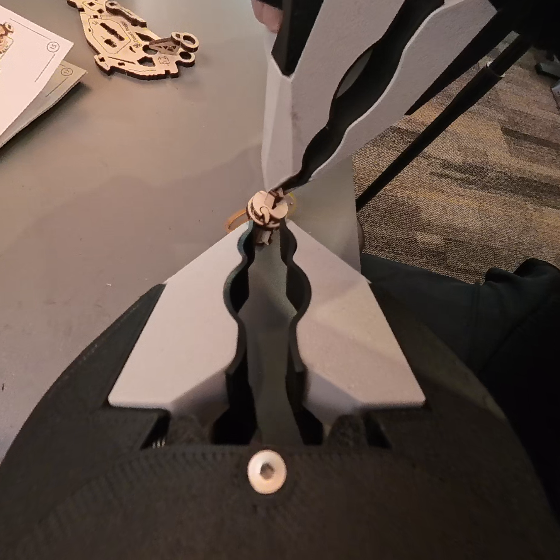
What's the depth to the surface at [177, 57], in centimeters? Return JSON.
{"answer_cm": 19.7}

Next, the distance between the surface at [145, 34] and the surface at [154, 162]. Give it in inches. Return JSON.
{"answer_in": 4.0}

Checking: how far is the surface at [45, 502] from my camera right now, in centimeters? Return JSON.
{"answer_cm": 5.1}

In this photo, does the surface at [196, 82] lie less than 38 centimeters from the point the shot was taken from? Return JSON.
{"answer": true}

